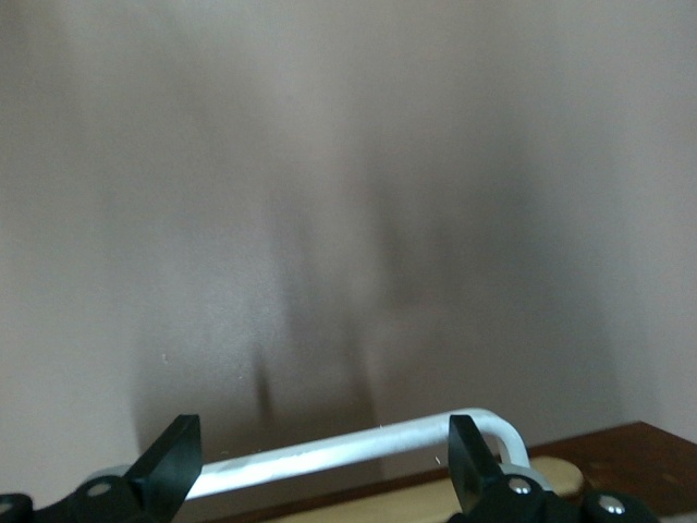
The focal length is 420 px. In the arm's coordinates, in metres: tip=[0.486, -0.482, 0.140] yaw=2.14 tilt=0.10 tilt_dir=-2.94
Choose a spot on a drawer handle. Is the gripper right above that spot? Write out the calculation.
Drawer handle: at (349, 450)
Going straight down, the gripper lands at: (331, 353)
Gap right in the image ≈ 0.009 m
Gap up in the image ≈ -0.016 m
Image right, in the arm's axes = (cos(yaw), sin(yaw)) = (cos(2.14), sin(2.14)) = (-0.539, 0.842)
Image up, in the arm's axes = (-sin(yaw), cos(yaw)) = (-0.842, -0.539)
Move = gap right * image right + gap up * image up = 0.009 * (-0.539, 0.842) + (-0.016) * (-0.842, -0.539) = (0.009, 0.016) m
Target = tip + move = (0.486, -0.482) + (0.009, 0.016) = (0.495, -0.466) m
Length of the move = sqrt(0.009^2 + 0.016^2) = 0.018 m
Lined up (within 0.02 m)? 0.018 < 0.02, so yes
